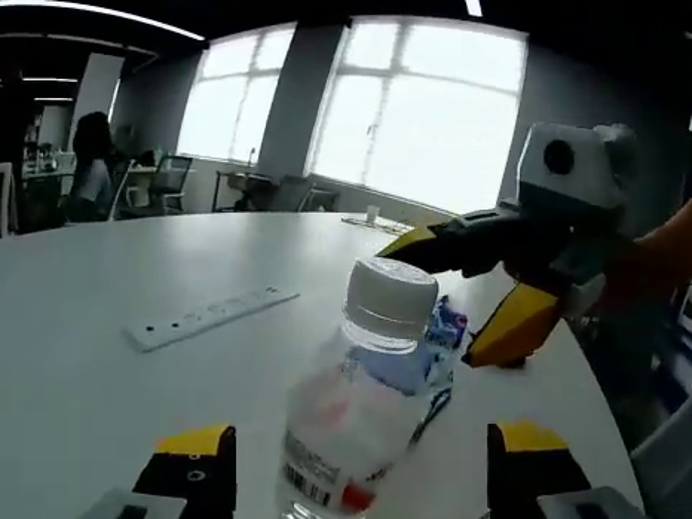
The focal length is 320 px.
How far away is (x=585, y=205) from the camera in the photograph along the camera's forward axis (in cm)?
15.0

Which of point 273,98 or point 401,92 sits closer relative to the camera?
point 401,92

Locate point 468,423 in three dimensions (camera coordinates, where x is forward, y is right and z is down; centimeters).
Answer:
(28.2, 13.0, 17.2)

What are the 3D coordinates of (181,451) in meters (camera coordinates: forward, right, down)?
(0.074, -0.052, 0.057)

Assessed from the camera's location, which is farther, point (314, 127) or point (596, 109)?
point (314, 127)

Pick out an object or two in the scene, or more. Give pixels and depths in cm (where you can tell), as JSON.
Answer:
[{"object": "bottle", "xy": [361, 400], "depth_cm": 10.4}, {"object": "power strip", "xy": [211, 317], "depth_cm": 37.9}, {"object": "white table", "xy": [28, 368]}, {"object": "small blue-printed packet", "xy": [444, 329], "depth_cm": 47.2}]

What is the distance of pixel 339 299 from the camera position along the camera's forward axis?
54.3 cm

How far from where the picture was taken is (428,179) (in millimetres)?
2495

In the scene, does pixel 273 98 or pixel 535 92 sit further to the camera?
pixel 273 98

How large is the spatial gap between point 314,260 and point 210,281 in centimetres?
29.7

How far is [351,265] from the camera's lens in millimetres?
773

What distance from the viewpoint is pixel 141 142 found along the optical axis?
4.257m

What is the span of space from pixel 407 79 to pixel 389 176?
934 millimetres

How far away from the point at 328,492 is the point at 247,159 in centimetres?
360.8

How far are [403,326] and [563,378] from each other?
503mm

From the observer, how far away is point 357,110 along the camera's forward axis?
8.864 ft

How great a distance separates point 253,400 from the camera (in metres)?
0.255

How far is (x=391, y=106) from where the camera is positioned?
8.374ft
